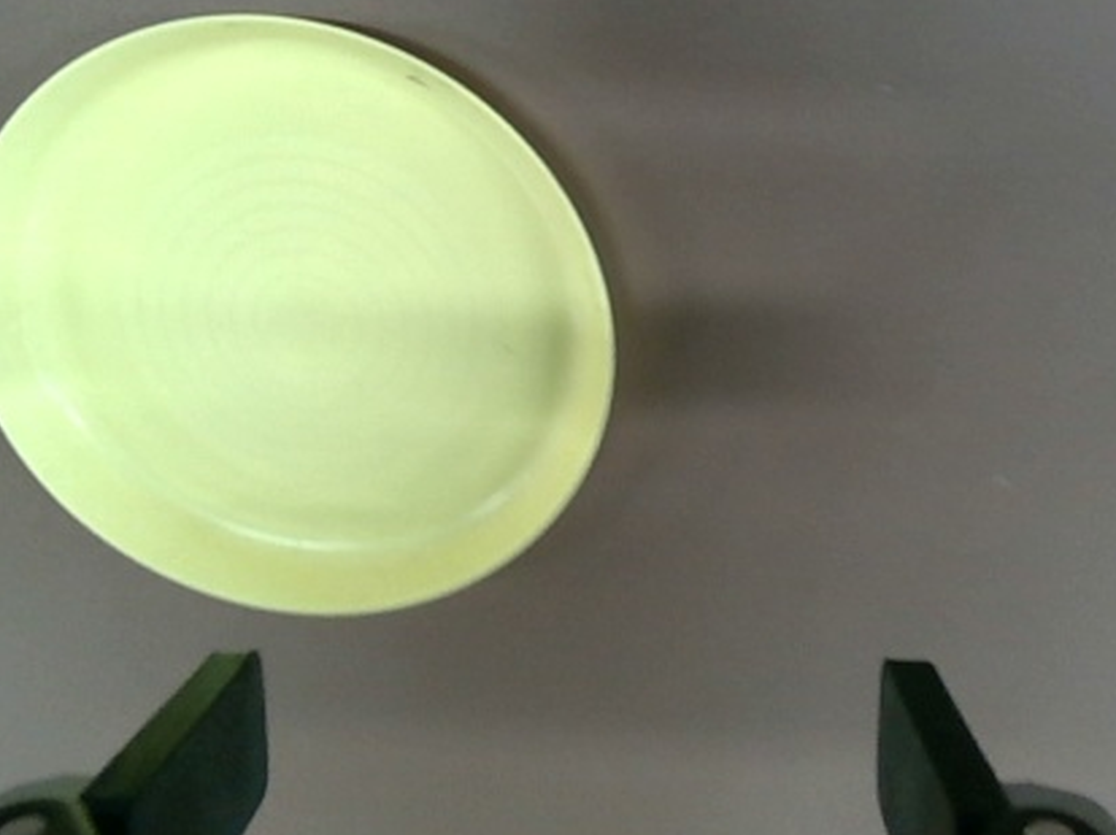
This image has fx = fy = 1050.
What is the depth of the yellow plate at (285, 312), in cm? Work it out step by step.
Real size ~ 18.6 cm
Opposite edges: (49, 79), (520, 549)
Size in the image = sqrt((520 - 49)**2 + (549 - 79)**2) = 665 px
Distance from the camera = focal length * real size / size in the image = 1050 * 18.6 / 665 = 29.4 cm
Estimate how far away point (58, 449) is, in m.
0.315
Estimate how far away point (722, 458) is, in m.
0.326
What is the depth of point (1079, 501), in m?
0.330
